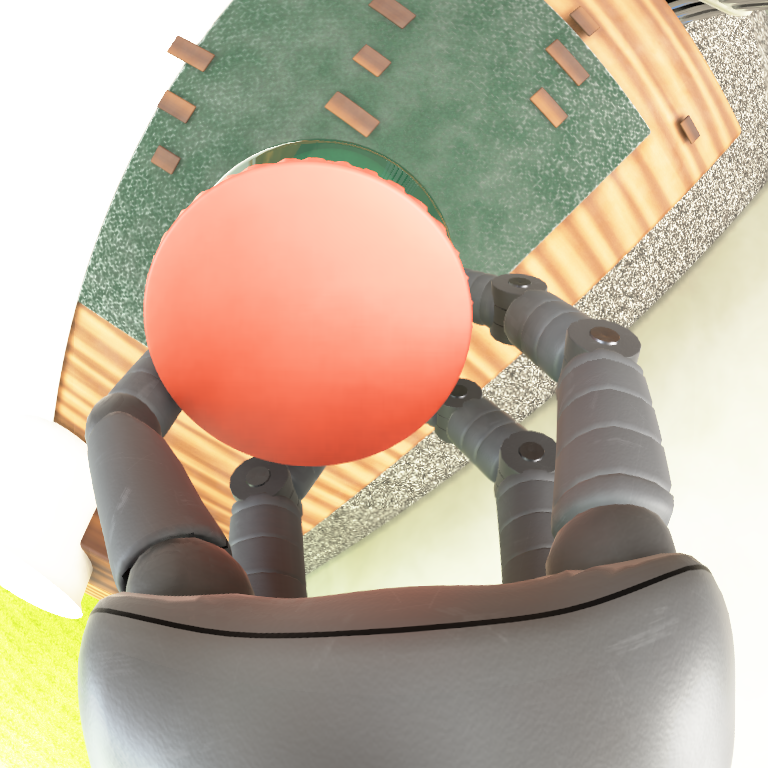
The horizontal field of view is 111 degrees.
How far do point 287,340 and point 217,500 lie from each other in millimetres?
645

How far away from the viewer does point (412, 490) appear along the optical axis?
1735mm

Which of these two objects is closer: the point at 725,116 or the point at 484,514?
the point at 725,116

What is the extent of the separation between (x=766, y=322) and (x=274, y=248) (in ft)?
4.544

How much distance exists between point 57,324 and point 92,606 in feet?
5.254

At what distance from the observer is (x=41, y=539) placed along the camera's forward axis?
0.384 meters

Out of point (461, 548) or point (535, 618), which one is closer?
point (535, 618)

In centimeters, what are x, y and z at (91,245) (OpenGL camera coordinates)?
(-33.6, 15.9, -34.8)

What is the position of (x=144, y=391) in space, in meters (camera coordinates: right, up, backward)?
(-0.055, -0.002, -0.080)

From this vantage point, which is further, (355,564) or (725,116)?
(355,564)

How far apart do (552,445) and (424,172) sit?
1.049 ft

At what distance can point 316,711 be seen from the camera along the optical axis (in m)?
0.023

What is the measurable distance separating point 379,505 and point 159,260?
5.996 ft

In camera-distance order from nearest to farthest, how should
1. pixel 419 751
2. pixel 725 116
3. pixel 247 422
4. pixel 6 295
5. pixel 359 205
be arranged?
pixel 419 751 → pixel 359 205 → pixel 247 422 → pixel 725 116 → pixel 6 295

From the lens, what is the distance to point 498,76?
10.97 inches

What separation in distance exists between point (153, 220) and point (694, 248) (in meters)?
1.593

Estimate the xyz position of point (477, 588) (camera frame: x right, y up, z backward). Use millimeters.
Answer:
(10, -23, -39)

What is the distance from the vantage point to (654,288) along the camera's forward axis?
1.177 metres

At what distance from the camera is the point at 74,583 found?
0.422 meters

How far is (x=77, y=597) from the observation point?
422mm

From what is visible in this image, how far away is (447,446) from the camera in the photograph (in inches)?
62.10

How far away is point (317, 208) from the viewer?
0.062 meters

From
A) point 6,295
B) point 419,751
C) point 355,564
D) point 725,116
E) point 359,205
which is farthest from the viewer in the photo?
point 355,564
